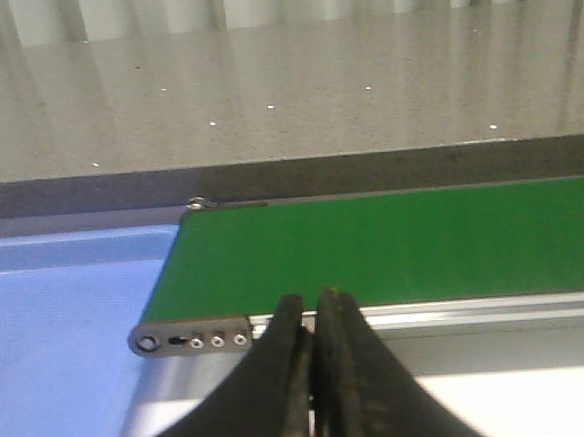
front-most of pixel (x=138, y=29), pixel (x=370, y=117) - pixel (x=370, y=117)
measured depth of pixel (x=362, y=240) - 43.5 cm
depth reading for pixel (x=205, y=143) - 58.4 cm
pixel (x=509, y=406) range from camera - 36.9 cm
